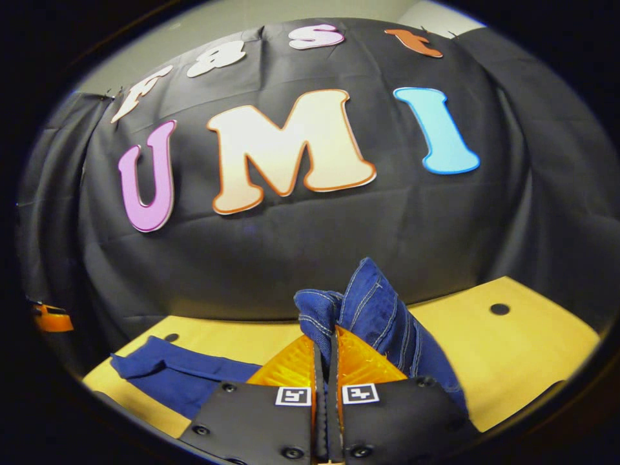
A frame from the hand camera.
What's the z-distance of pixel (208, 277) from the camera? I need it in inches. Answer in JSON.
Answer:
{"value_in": 18.8}
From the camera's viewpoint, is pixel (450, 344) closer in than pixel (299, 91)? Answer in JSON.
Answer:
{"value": true}
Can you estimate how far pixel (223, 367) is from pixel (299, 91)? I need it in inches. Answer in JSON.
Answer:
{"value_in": 28.8}
